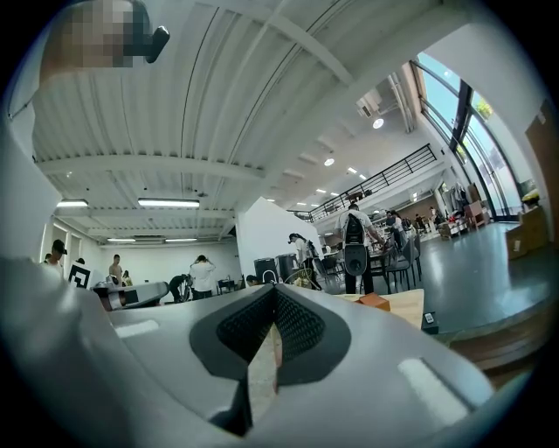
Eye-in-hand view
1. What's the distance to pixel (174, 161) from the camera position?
I'd say 1.21 meters.
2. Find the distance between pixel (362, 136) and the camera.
Estimated at 4.31 meters.
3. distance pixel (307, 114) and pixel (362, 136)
Close to 5.01 meters.
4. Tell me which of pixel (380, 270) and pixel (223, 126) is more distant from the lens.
Pixel (380, 270) is the more distant one.
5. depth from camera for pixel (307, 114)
Pixel (307, 114) sits about 1.13 meters away.
